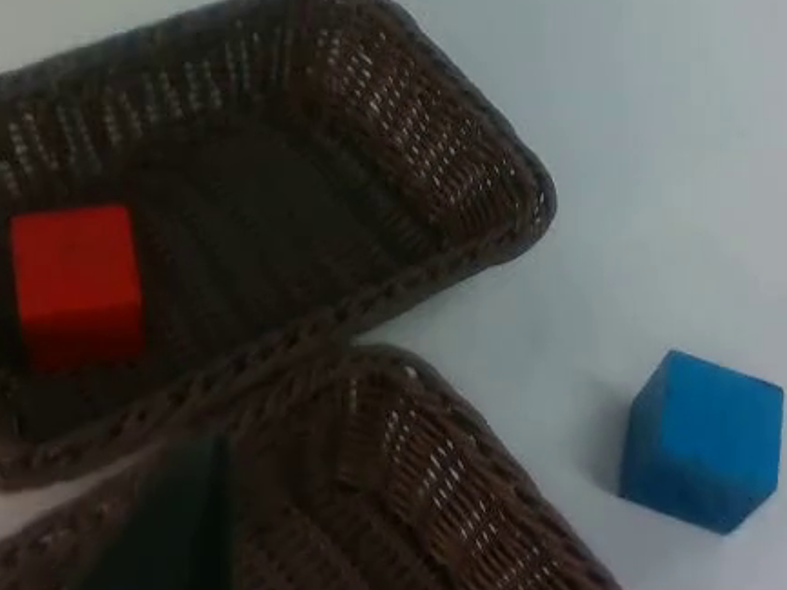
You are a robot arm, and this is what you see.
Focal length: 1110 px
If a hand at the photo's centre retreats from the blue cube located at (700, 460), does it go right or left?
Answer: left
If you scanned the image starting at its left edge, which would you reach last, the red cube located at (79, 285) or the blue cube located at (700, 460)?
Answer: the blue cube
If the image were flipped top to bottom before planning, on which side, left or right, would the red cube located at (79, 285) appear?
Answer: left
